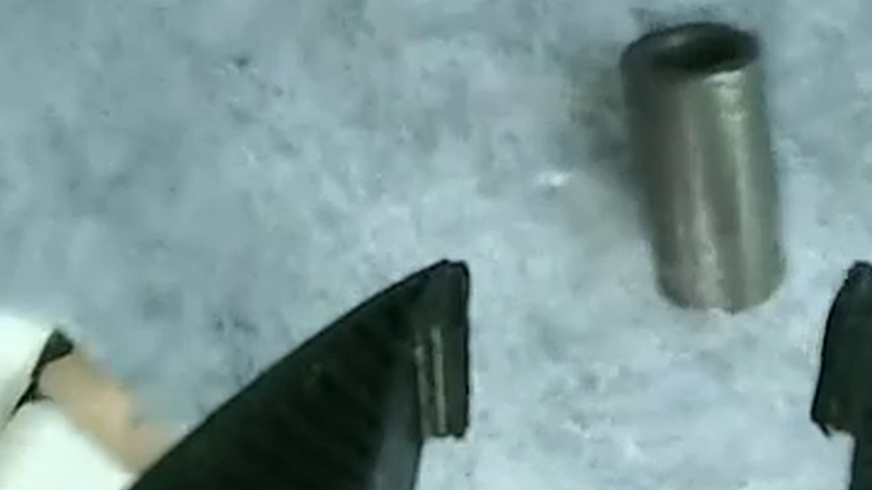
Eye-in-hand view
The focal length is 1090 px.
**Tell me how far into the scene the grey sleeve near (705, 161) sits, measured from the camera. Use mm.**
135 mm

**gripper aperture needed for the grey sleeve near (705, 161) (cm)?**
2 cm

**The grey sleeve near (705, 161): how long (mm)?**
37 mm

